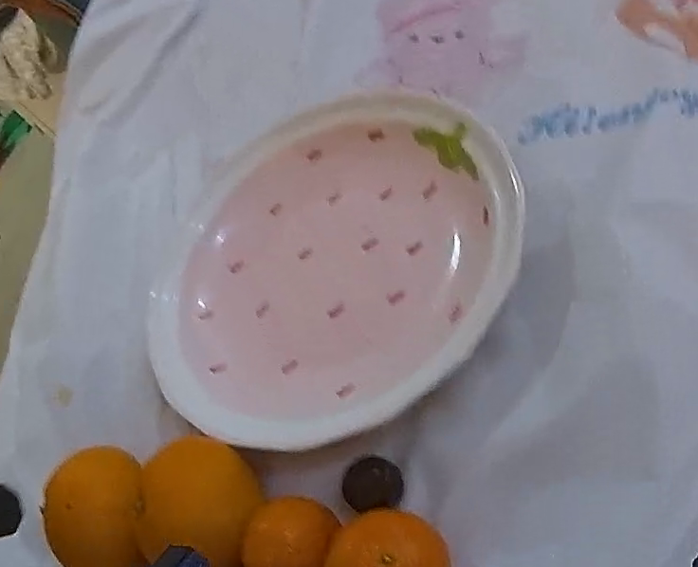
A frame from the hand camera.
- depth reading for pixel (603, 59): 282 mm
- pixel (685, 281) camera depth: 195 mm
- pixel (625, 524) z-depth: 159 mm
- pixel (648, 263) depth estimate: 204 mm
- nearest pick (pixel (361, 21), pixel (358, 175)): pixel (358, 175)
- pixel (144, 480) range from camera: 219 mm
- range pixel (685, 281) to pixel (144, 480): 227 mm
